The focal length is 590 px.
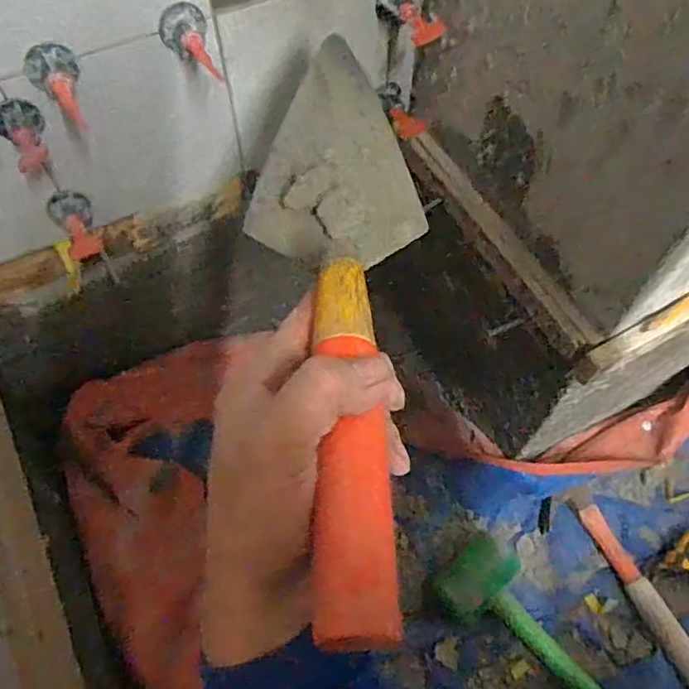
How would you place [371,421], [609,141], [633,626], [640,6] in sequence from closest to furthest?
[371,421] < [640,6] < [609,141] < [633,626]

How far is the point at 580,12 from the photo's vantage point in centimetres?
36.3

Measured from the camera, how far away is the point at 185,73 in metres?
0.437

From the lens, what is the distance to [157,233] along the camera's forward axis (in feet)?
1.830

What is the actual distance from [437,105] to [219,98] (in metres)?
0.201

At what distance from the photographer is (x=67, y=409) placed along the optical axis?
0.628 meters

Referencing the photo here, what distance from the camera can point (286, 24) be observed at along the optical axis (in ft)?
1.479

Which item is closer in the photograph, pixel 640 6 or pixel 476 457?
pixel 640 6

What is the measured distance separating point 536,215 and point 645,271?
0.110 m

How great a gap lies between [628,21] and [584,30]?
0.037 meters

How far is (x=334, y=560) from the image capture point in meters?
0.211

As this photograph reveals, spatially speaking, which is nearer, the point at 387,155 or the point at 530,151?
the point at 387,155

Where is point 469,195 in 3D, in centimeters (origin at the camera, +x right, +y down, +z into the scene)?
(11.4, -13.5, 53.9)

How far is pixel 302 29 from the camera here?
0.459 metres

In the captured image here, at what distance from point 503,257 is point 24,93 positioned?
380mm

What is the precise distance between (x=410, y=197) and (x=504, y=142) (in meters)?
0.164

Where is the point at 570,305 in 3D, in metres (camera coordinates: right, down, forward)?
(0.182, -0.032, 0.476)

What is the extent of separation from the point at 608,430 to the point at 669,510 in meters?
0.130

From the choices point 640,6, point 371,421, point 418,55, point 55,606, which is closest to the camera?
point 371,421

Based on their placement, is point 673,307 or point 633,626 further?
point 633,626

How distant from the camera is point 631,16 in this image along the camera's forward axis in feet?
1.084

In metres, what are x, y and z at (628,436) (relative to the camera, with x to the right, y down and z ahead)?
(0.368, 0.119, 0.768)

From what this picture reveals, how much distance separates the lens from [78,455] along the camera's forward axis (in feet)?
2.074
